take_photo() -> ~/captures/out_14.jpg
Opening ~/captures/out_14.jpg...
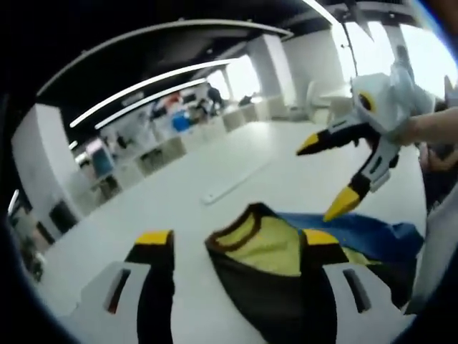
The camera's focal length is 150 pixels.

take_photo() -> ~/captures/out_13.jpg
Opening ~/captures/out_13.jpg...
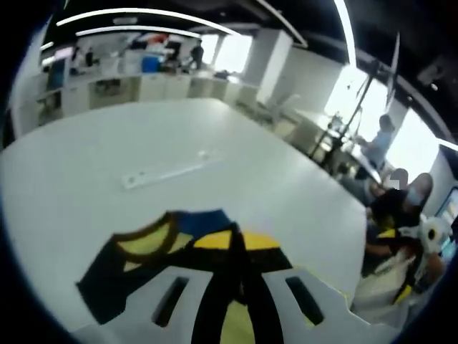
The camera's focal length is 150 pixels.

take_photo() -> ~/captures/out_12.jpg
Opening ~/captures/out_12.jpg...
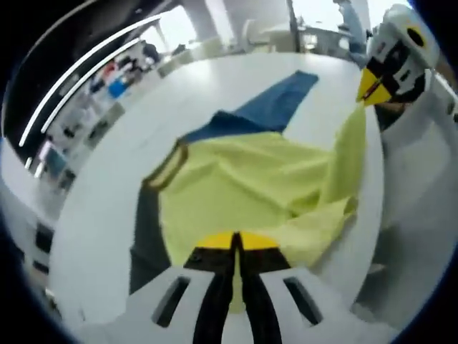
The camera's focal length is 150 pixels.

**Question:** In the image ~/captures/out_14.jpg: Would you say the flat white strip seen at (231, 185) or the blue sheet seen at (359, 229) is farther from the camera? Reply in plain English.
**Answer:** As for the flat white strip seen at (231, 185) and the blue sheet seen at (359, 229), the farther away is the flat white strip.

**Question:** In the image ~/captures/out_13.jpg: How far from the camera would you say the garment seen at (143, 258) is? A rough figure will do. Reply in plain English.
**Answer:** Seen from the camera, the garment seen at (143, 258) lies at a depth of 186 mm.

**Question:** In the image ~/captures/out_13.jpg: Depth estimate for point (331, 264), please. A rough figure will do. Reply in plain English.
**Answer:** The estimated depth of point (331, 264) from the camera is 268 mm.

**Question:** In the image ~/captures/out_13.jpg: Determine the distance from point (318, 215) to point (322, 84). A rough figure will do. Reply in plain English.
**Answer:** A string stretched from point (318, 215) to point (322, 84) would measure 4904 mm.

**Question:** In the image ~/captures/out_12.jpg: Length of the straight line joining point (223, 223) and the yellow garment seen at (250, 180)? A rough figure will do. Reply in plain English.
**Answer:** The straight-line distance between point (223, 223) and the yellow garment seen at (250, 180) is 75 mm.

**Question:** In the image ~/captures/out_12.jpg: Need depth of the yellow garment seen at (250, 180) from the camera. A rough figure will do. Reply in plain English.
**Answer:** Relative to the camera, the yellow garment seen at (250, 180) sits at a depth of 228 mm.

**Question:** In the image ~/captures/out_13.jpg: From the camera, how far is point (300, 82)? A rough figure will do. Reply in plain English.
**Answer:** Looking through the camera, point (300, 82) is about 4029 mm away.

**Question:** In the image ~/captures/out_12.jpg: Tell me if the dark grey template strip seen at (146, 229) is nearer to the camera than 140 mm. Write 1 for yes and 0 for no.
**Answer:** 0

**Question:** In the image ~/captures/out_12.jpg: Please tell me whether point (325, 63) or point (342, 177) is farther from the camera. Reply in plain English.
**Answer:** Between point (325, 63) and point (342, 177), the greater distance from the camera belongs to point (325, 63).

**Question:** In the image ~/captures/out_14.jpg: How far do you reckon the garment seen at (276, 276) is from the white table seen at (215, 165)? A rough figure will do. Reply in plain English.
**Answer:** Between the garment seen at (276, 276) and the white table seen at (215, 165), the distance is 551 mm.

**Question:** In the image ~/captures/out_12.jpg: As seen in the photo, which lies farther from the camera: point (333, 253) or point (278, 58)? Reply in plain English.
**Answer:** Ranking point (333, 253) and point (278, 58) by depth, the farther comes out as point (278, 58).

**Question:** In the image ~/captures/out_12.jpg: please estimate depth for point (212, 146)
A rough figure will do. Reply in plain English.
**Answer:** Point (212, 146) has a depth from the camera of 287 mm.

